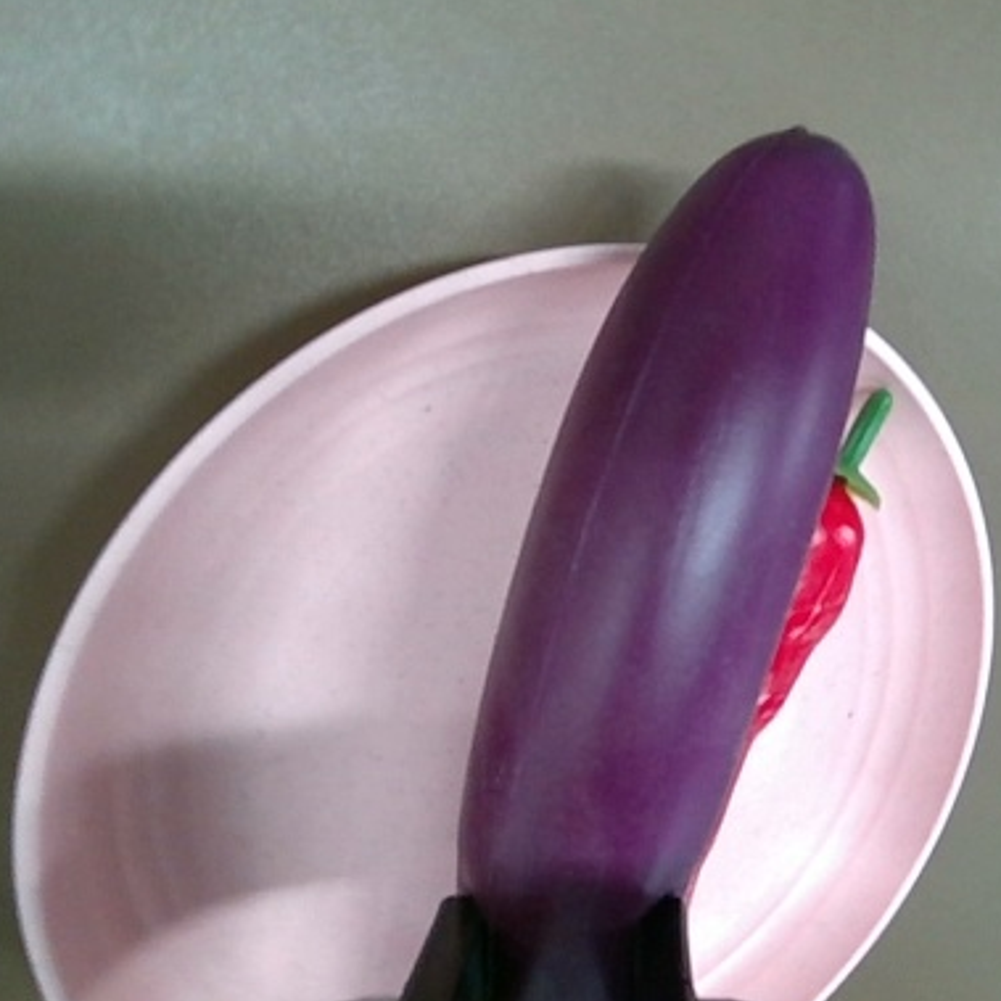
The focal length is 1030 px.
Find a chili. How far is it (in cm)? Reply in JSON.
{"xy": [825, 587], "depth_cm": 20.4}
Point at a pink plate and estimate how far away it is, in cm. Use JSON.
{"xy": [299, 717], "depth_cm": 18.6}
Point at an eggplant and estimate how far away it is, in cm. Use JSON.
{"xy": [682, 587], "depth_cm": 12.9}
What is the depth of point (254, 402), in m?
0.151
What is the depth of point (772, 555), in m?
0.134
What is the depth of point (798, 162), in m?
0.130
